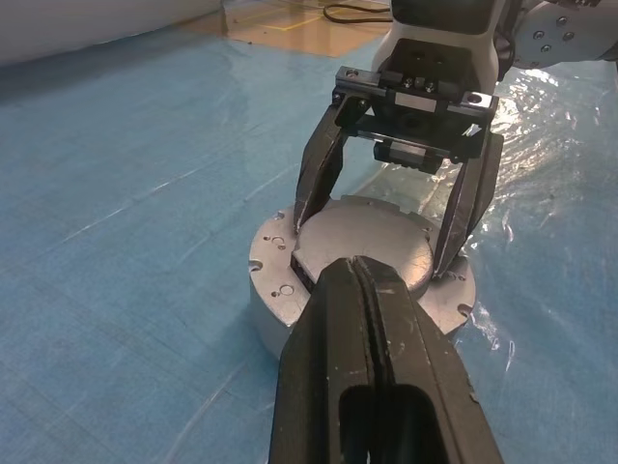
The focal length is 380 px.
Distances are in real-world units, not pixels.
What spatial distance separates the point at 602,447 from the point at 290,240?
0.485 ft

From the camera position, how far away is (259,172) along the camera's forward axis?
0.31 m

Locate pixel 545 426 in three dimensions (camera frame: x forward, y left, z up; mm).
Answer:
(151, -95, -78)

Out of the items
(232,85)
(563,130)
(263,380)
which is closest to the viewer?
(263,380)

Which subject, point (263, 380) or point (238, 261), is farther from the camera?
point (238, 261)

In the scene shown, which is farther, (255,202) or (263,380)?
(255,202)

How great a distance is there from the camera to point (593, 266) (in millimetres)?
222

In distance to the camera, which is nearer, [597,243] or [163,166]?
[597,243]

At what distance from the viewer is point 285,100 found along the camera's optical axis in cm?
42.9

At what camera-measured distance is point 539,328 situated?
18.7 cm

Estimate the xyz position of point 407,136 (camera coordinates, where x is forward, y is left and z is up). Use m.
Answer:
(0.200, -0.051, 0.051)

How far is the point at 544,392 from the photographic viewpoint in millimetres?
162

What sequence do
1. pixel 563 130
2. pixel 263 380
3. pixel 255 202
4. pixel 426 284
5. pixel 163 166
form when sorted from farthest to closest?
pixel 563 130, pixel 163 166, pixel 255 202, pixel 263 380, pixel 426 284

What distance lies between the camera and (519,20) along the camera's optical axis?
0.22 meters

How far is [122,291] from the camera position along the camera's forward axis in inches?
8.19

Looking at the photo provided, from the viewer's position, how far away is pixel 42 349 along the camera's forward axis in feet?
0.59

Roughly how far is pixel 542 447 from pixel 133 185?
0.977 feet

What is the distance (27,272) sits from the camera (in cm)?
22.0

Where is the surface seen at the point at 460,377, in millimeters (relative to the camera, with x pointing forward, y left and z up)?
(63, -25, -24)

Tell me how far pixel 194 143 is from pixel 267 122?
0.08 metres

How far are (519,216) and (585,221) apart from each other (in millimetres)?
44

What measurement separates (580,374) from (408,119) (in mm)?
144
